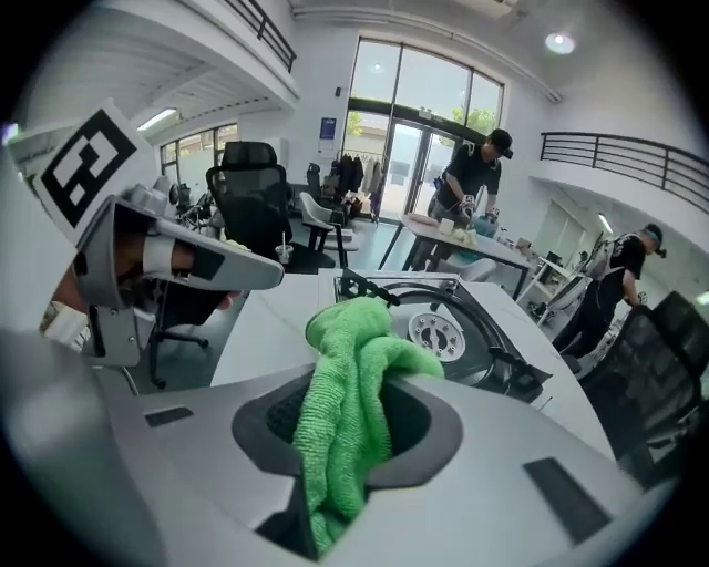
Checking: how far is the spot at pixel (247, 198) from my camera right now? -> 84.2 cm
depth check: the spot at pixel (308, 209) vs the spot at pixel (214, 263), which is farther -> The spot at pixel (308, 209)
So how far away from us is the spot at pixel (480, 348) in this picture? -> 15.4 cm
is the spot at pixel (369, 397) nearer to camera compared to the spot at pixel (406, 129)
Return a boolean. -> True
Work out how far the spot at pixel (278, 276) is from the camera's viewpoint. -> 13.7 cm
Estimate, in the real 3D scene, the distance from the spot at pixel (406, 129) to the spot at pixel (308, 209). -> 345.7 cm
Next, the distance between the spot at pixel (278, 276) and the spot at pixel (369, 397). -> 11.5 cm
